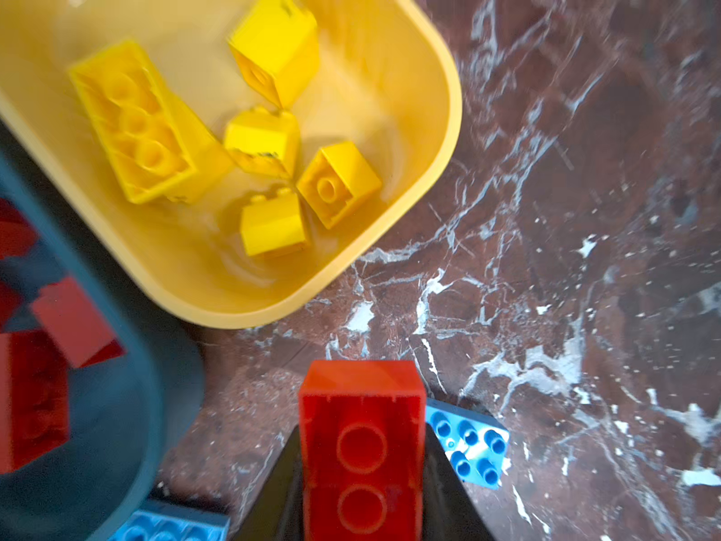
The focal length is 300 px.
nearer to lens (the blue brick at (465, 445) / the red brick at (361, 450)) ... red brick
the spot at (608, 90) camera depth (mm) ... 207
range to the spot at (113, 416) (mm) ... 181
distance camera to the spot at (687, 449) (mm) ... 195
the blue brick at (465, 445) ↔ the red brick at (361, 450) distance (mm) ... 123
